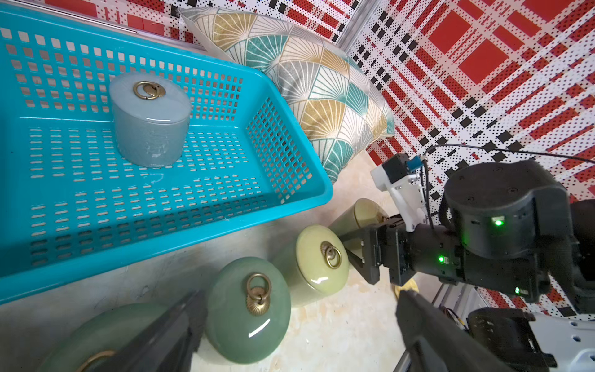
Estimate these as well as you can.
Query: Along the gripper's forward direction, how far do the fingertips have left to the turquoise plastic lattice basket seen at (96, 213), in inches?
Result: 5 in in the pointing direction.
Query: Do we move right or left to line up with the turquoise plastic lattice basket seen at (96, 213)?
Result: For the turquoise plastic lattice basket seen at (96, 213), it's left.
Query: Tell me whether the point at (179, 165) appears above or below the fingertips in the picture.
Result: The point at (179, 165) appears above the fingertips in the picture.
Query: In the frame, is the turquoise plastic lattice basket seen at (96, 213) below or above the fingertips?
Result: In the frame, the turquoise plastic lattice basket seen at (96, 213) is above the fingertips.
